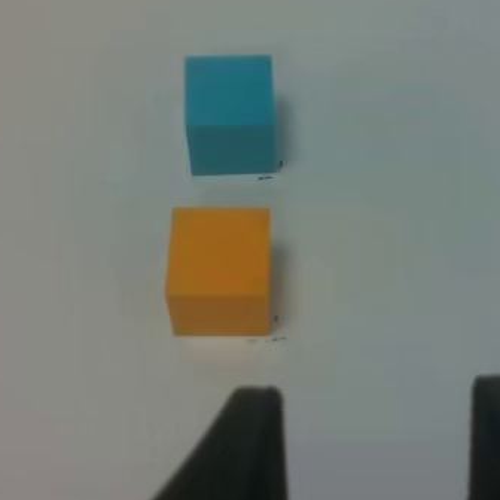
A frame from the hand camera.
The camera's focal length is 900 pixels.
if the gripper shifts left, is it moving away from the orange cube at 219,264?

No.

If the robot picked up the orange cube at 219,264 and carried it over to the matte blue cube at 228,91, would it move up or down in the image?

Up.

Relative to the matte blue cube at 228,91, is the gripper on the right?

Yes.

